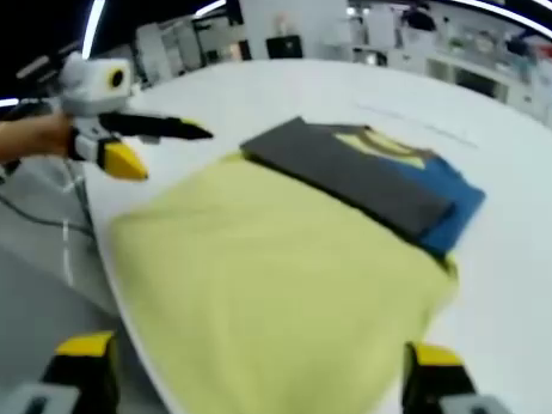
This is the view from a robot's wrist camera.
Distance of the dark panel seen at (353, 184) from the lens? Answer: 28.8 cm.
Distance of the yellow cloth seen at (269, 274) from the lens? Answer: 21.7 cm.
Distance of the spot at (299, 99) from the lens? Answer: 58.1 cm.
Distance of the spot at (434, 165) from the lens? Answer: 29.9 cm.
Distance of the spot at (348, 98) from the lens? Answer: 55.2 cm.
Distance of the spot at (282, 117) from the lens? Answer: 49.8 cm.
